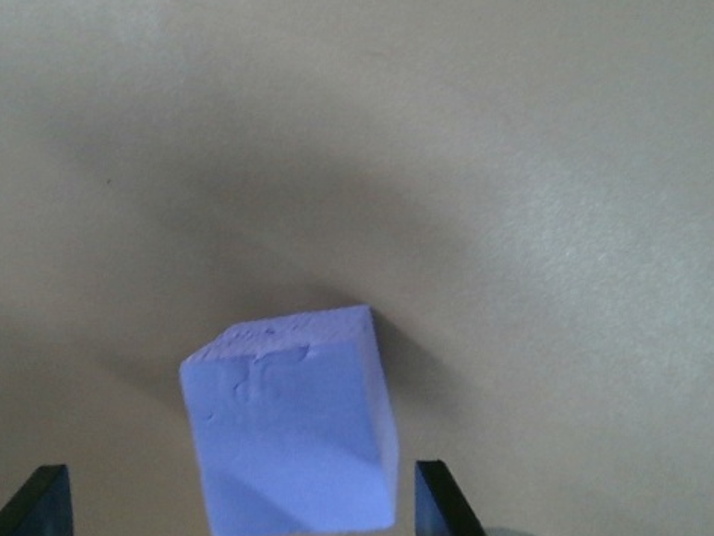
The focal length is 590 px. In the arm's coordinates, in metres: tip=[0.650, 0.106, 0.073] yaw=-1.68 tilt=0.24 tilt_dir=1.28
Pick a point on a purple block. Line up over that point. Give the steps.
Purple block: pixel (286, 423)
Where the gripper would land: (258, 451)
Error right in the picture ≈ 0.009 m
Error up in the picture ≈ 0.009 m
Picture right, in the arm's axes = (cos(yaw), sin(yaw)) = (cos(-1.68), sin(-1.68)) = (-0.109, -0.994)
Picture up, in the arm's axes = (-sin(yaw), cos(yaw)) = (0.994, -0.109)
Move = error right · picture right + error up · picture up = 0.009 · (-0.109, -0.994) + 0.009 · (0.994, -0.109) = (0.008, -0.010) m
Target = tip + move = (0.650, 0.106) + (0.008, -0.010) = (0.658, 0.096) m
Distance to move = √(0.008² + (-0.010)²) = 0.013 m
Lined up before moving (within 0.02 m)? 0.013 < 0.02, so yes
